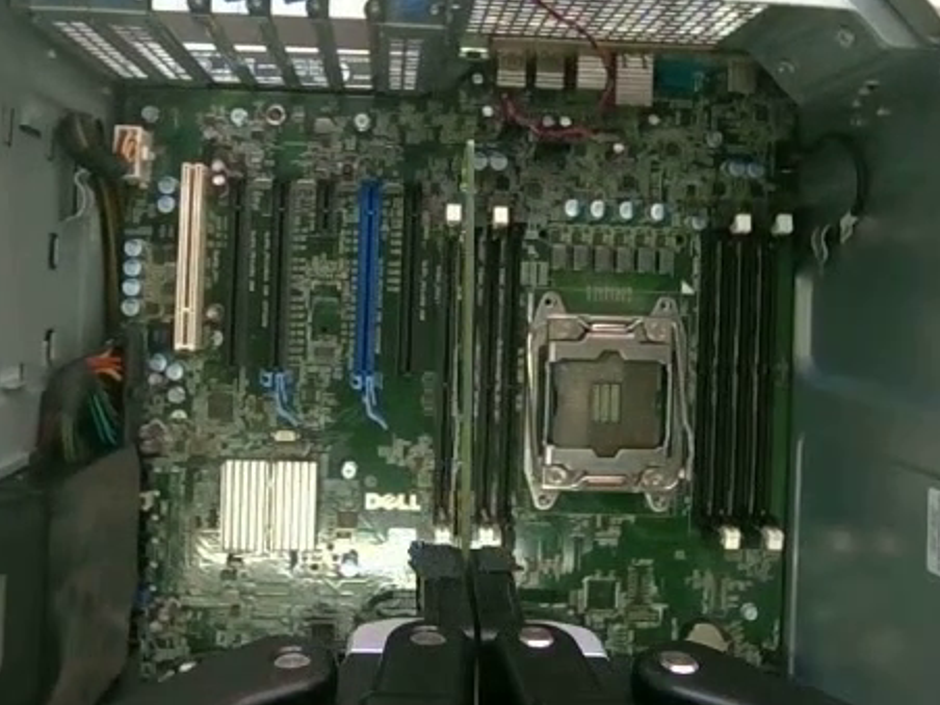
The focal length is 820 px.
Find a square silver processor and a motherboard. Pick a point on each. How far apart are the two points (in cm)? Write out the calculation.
Square silver processor: pixel (606, 377), depth ≈ 38.9 cm
Motherboard: pixel (477, 310), depth ≈ 38.8 cm
Difference across the image ≈ 6.9 cm
Depth difference = 38.9 − 38.8 = 0.1 cm
Total distance = √(difference across the image² + depth difference²) = √(6.9² + 0.1²) = 6.9 cm
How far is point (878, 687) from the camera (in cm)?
31.3
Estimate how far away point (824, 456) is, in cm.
36.8
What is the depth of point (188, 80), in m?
0.378
